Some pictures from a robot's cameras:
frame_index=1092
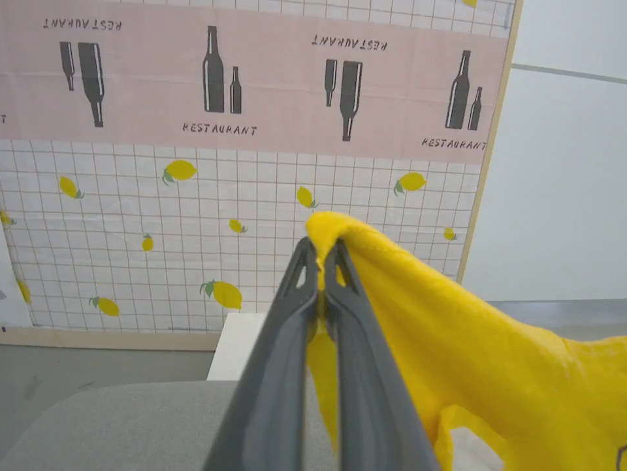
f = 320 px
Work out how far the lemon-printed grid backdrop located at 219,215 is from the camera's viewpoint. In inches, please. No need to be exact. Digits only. 33
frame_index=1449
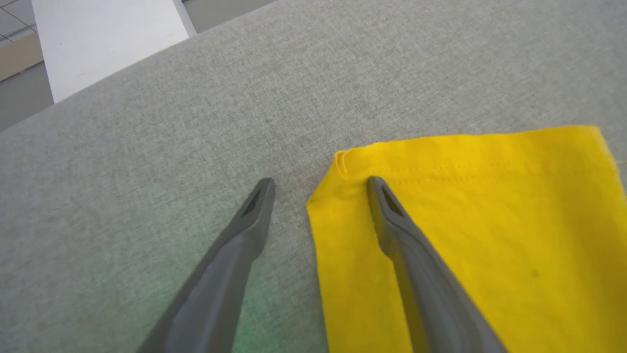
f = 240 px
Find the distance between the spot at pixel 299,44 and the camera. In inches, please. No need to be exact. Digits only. 5
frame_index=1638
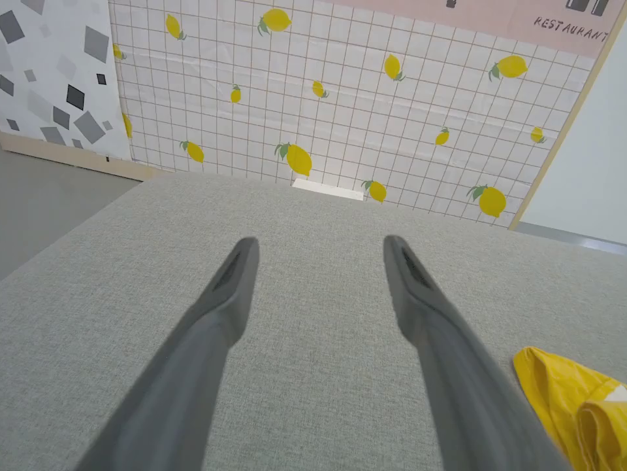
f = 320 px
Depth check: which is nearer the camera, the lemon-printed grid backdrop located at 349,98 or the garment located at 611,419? garment
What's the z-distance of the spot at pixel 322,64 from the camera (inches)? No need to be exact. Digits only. 32
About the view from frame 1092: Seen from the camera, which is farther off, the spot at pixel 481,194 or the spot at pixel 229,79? spot at pixel 481,194
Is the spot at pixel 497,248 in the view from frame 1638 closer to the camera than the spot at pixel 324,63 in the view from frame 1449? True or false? False
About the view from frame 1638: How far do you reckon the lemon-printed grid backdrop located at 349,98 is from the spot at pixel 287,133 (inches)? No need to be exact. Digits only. 8
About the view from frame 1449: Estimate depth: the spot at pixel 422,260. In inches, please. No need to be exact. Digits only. 3
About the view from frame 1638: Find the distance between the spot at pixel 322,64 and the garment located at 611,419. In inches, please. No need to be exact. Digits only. 34
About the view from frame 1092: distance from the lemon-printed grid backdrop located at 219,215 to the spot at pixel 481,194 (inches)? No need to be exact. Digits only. 28
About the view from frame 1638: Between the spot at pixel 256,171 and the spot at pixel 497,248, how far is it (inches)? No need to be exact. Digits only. 30
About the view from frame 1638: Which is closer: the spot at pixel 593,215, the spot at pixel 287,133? spot at pixel 287,133
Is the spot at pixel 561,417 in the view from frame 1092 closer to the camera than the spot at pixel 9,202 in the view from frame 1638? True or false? True
